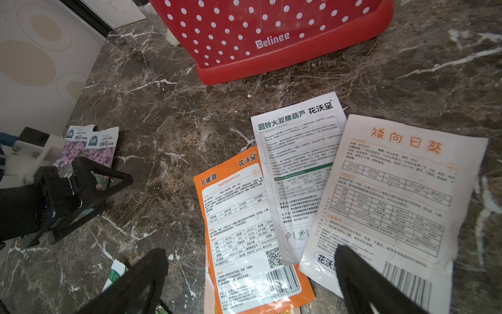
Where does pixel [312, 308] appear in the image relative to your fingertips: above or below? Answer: Below
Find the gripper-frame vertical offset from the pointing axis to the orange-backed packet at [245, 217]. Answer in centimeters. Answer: Down: 7.1 cm
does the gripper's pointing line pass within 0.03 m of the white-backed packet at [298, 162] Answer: Nope
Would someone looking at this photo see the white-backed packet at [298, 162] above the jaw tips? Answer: Yep
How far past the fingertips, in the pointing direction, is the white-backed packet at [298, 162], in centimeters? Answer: 12.6 cm
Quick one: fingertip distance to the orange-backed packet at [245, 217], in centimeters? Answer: 12.1 cm
